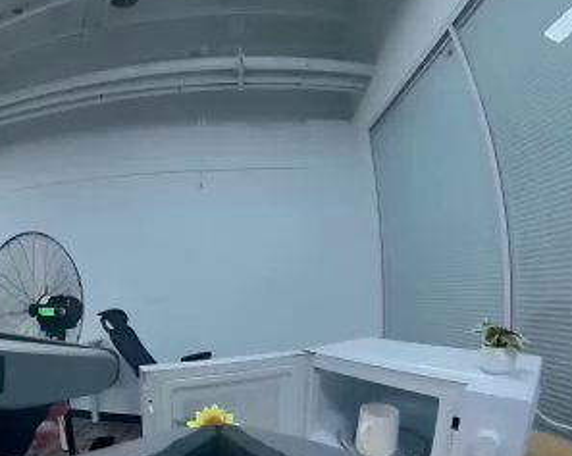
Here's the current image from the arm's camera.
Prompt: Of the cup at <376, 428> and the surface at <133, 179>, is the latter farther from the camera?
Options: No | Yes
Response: Yes

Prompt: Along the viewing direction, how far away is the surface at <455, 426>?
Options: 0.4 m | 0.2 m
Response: 0.4 m

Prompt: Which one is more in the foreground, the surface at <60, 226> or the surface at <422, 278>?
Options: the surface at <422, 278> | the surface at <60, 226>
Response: the surface at <422, 278>

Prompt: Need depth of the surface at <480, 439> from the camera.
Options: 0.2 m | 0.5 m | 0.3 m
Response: 0.3 m

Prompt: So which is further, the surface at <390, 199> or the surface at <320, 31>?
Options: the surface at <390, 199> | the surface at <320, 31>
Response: the surface at <320, 31>

